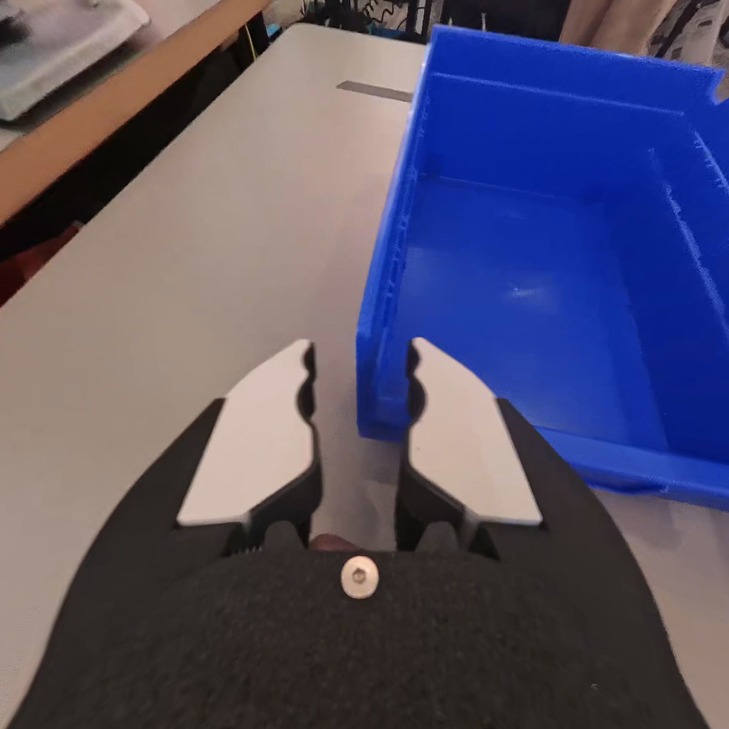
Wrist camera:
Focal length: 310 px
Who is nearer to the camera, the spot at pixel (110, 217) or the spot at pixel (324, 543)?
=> The spot at pixel (324, 543).
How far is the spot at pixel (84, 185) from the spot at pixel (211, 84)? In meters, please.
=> About 0.237 metres.
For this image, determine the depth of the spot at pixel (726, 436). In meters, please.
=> About 0.166 metres.
